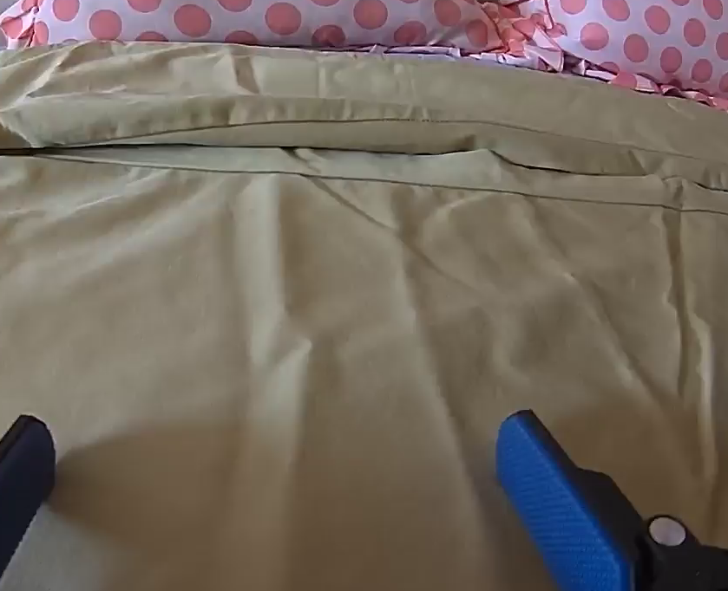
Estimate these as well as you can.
camera-to-pixel [167, 175] distance (m):
0.21
camera-to-pixel [278, 326] distance (m):
0.14
camera-to-pixel [3, 133] distance (m):
0.20
camera-to-pixel [102, 571] distance (m):
0.09
